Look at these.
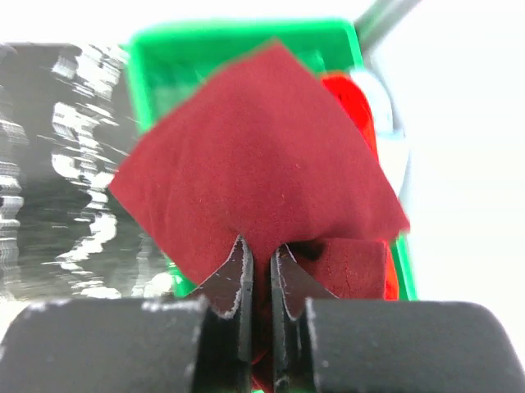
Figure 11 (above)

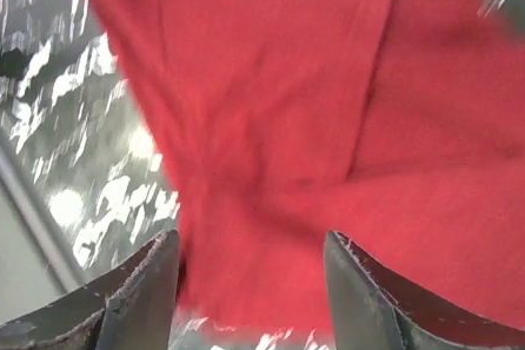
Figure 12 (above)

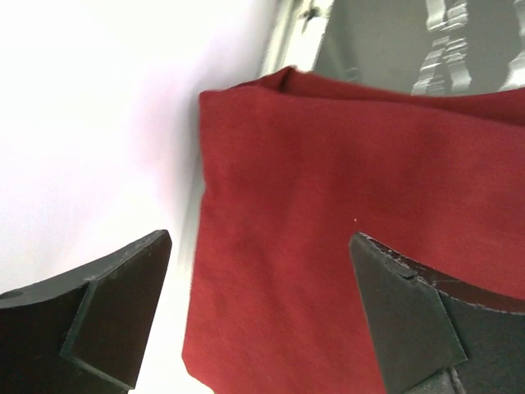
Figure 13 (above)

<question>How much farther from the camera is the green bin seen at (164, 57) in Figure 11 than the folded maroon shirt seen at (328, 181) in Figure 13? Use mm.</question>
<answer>148 millimetres.</answer>
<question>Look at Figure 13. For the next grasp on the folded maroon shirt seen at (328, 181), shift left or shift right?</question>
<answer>Right.</answer>
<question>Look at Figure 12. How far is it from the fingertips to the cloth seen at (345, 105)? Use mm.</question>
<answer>213 millimetres.</answer>
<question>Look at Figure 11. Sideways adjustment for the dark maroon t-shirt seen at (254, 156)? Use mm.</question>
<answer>Left 3 millimetres.</answer>
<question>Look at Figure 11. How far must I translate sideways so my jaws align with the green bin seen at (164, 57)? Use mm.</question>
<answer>Left 104 millimetres.</answer>
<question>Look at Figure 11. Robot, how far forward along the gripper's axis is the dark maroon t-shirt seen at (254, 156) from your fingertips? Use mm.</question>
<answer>24 millimetres.</answer>
